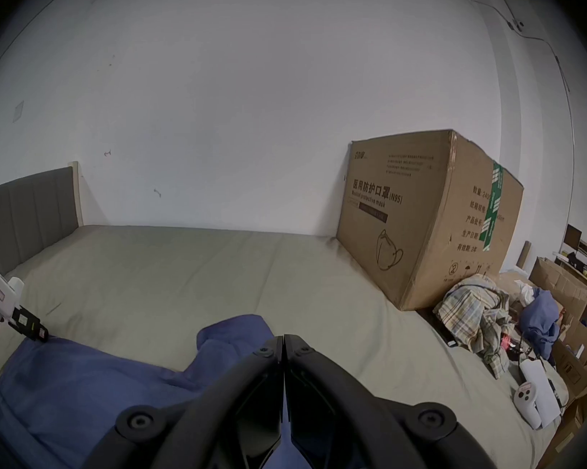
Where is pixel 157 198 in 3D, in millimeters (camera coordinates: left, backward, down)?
(673, -865, -189)

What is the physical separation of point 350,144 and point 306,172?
10.28 inches

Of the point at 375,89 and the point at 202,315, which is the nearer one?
the point at 202,315

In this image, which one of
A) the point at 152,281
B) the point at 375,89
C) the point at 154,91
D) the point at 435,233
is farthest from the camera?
the point at 375,89

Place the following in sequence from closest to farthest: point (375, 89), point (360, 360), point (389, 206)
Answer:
point (360, 360) → point (389, 206) → point (375, 89)

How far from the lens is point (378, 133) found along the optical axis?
907 millimetres

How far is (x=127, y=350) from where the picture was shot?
0.248 metres

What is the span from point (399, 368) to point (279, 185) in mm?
849

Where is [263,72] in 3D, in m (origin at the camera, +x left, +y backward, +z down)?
(0.129, -0.751, -0.752)

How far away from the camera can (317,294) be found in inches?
21.02

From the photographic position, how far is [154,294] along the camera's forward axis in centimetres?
41.4

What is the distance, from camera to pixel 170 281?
0.483m

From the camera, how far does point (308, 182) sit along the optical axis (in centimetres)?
96.1

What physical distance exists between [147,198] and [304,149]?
2.660 ft

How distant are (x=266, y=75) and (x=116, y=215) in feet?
3.438

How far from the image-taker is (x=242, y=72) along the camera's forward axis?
736 mm

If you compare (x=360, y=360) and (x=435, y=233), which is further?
(x=435, y=233)

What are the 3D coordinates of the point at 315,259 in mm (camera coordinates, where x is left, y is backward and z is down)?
(-83, -750, 92)

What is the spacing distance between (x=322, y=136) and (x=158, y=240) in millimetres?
860

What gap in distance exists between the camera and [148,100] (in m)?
0.691

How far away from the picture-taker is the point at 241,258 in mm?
675

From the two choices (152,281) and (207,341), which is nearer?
(207,341)

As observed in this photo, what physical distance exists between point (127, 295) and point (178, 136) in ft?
2.430
